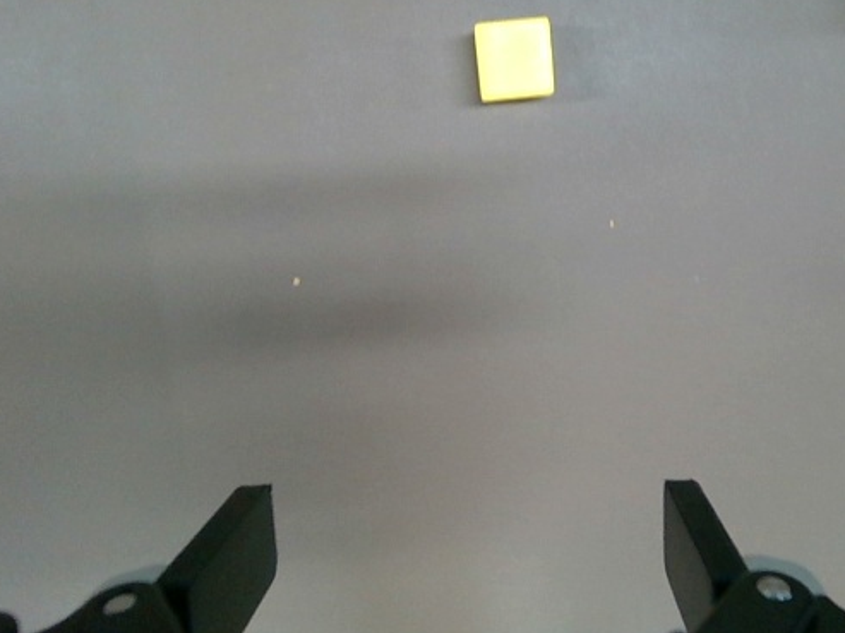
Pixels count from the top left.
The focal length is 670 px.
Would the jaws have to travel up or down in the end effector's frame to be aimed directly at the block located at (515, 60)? up
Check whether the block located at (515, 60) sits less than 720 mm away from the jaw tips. yes
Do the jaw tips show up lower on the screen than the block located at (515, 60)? yes
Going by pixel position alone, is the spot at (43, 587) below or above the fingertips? below
